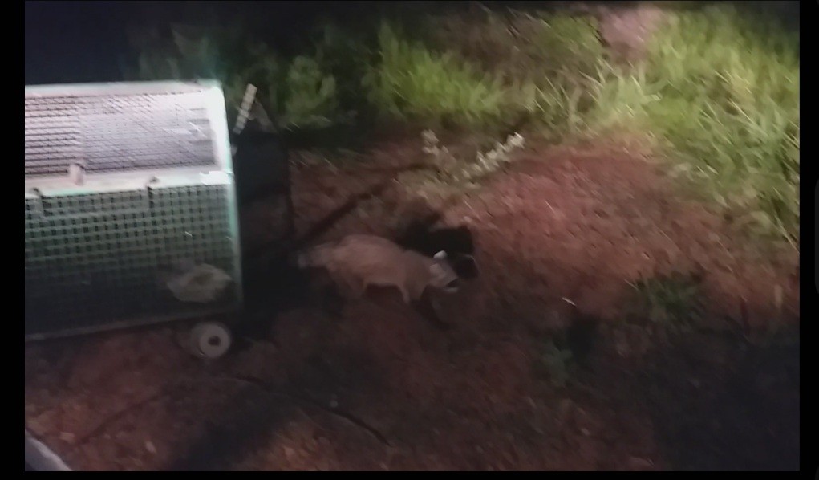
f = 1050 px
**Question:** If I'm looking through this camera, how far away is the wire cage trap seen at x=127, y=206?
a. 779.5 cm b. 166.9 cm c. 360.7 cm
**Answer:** c.

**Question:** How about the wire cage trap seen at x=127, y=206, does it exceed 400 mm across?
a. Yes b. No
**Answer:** a.

